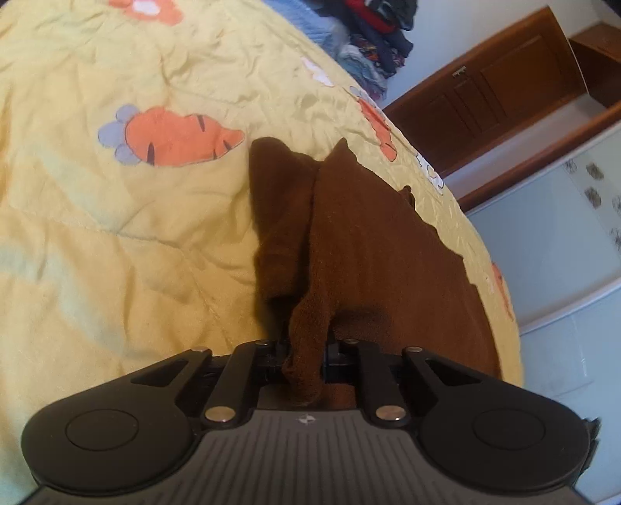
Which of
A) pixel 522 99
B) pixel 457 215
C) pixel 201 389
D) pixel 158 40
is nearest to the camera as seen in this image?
pixel 201 389

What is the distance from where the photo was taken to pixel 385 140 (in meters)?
0.44

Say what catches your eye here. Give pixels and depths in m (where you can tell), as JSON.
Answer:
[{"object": "wooden door", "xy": [484, 89], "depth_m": 1.762}, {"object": "yellow bedspread", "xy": [116, 241], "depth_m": 0.110}, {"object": "brown knitted garment", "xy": [369, 241]}]

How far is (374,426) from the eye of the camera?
0.06 meters

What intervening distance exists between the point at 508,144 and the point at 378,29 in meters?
1.59

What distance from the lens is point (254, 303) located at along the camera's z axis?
0.15 meters

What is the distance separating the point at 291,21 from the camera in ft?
1.74

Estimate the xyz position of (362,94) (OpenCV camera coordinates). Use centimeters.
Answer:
(10.8, -31.3, 48.7)

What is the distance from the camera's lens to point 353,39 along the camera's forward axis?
1417 mm

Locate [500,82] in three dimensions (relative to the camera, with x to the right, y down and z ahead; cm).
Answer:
(159.7, -144.8, 166.4)

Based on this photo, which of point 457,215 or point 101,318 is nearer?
point 101,318

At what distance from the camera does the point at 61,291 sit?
0.276 feet

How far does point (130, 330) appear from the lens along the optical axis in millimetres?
101

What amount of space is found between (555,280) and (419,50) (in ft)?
6.16

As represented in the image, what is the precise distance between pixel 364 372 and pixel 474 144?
2.81 meters

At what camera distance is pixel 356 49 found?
144.6 centimetres

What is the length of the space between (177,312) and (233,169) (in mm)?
100

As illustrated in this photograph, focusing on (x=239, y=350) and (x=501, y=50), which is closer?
(x=239, y=350)
